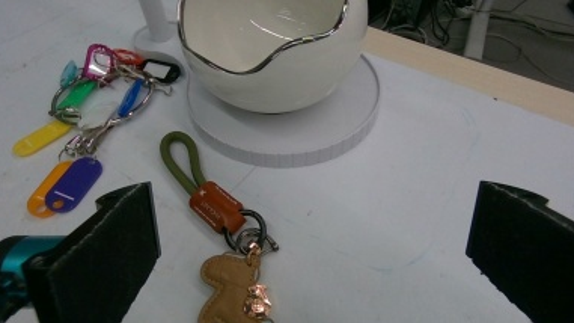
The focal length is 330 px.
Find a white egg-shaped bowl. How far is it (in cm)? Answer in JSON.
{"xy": [305, 50], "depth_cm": 18.8}
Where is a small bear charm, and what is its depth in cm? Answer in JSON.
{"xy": [235, 310], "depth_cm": 18.0}
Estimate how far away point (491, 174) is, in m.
0.238
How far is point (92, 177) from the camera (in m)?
0.239
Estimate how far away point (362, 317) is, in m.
0.183
